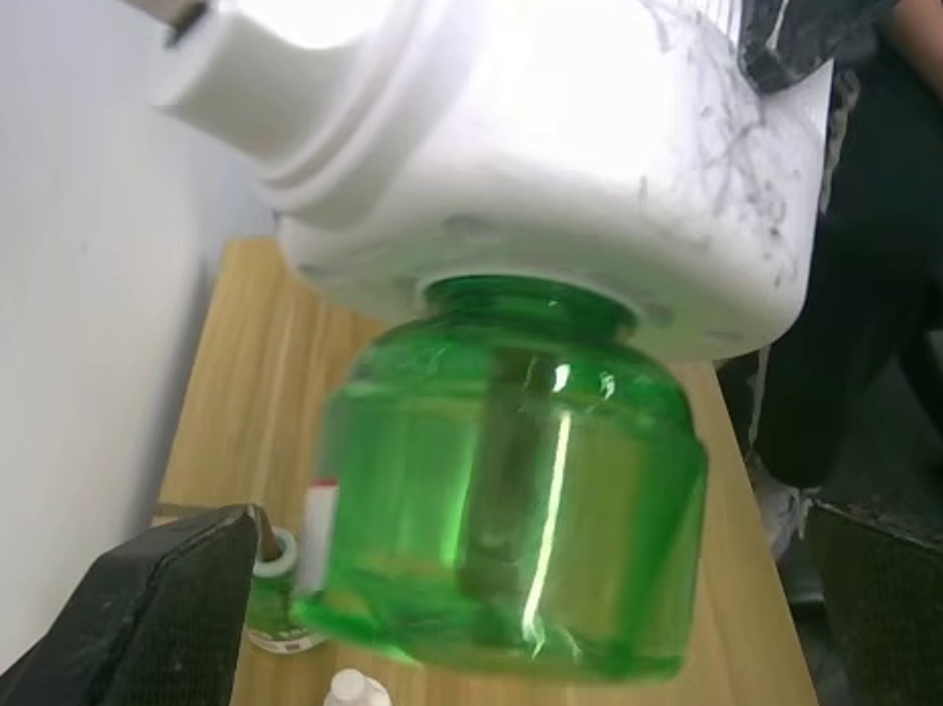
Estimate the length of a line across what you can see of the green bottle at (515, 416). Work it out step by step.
Physical span ≈ 4.2 cm
Edge pixels: (484, 670), (533, 280)
Apparent span = sqrt((533 - 484)^2 + (670 - 280)^2) = 393 px
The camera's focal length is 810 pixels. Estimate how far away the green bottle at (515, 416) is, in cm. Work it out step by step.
Distance = focal length * physical span / apparent span = 810 * 4.2 / 393 = 8.7 cm
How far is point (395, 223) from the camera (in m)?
0.08
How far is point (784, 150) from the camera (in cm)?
8.0
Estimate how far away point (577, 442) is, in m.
0.08
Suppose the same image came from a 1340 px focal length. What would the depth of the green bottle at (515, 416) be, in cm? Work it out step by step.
Distance = focal length * physical span / apparent span = 1340 * 4.2 / 393 = 14.3 cm
